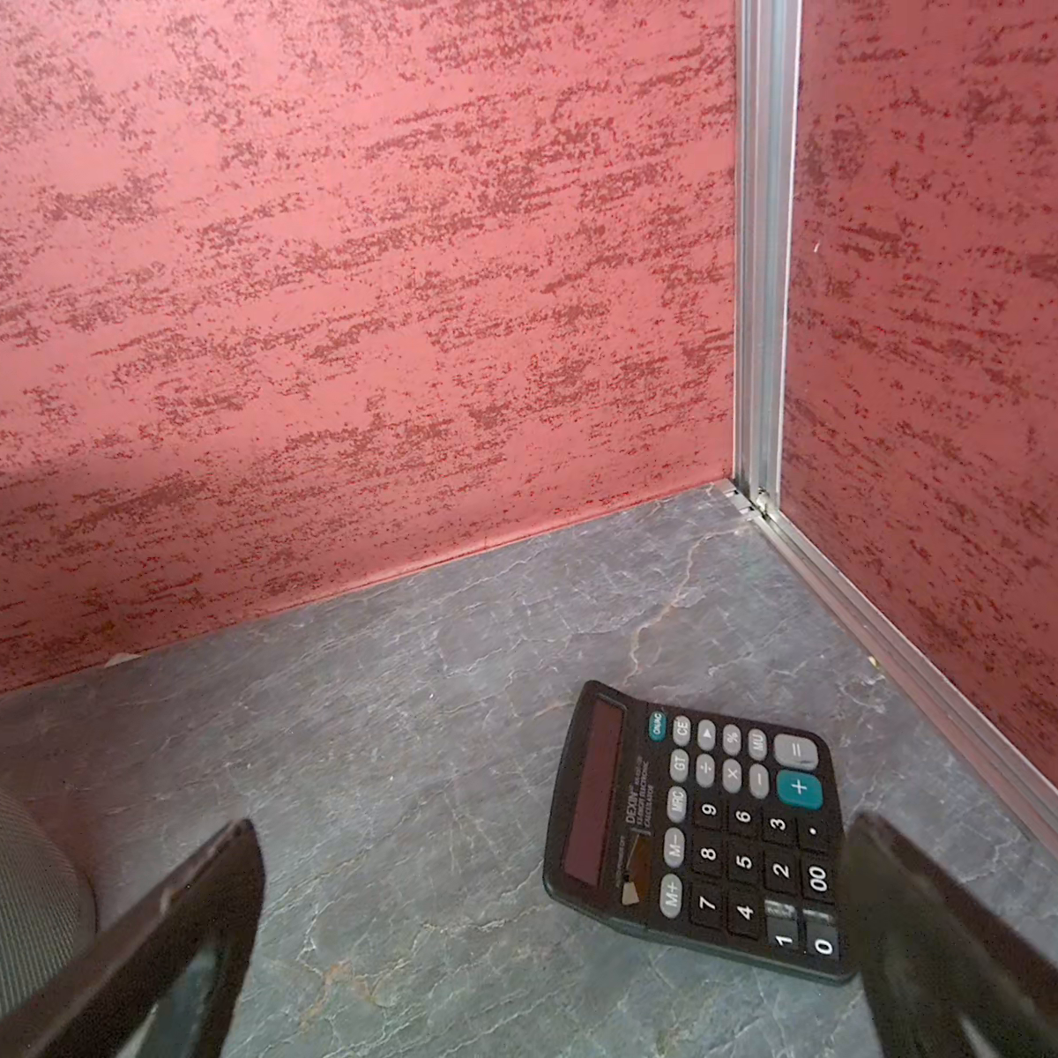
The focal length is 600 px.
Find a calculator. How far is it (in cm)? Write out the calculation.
Location: (696, 806)
Opposite edges: (687, 947), (741, 719)
Span in the image = √((741 - 687)² + (947 - 719)²) = 234 px
Real span ≈ 11.6 cm
Depth = focal length × real span / span in the image = 600 × 11.6 / 234 = 29.7 cm
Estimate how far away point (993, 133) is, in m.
0.291
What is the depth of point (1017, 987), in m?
0.061
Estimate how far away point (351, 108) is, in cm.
39.1
